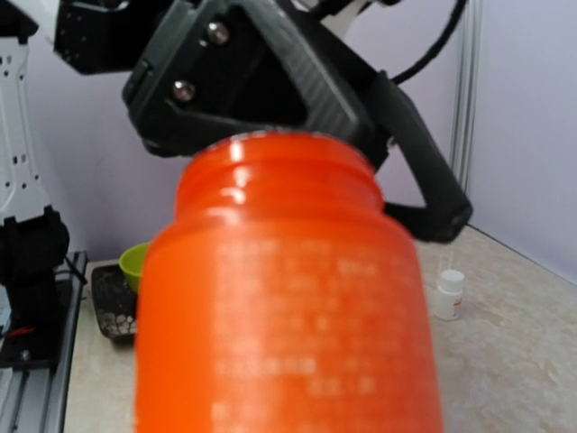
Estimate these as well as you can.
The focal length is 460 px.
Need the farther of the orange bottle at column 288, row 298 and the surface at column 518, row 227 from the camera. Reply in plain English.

Between the orange bottle at column 288, row 298 and the surface at column 518, row 227, the more distant from the lens is the surface at column 518, row 227.

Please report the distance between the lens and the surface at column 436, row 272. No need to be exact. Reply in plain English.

In camera coordinates, the surface at column 436, row 272 has a depth of 686 millimetres.

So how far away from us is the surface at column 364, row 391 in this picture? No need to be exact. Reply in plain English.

The surface at column 364, row 391 lies at roughly 54 millimetres from the camera.

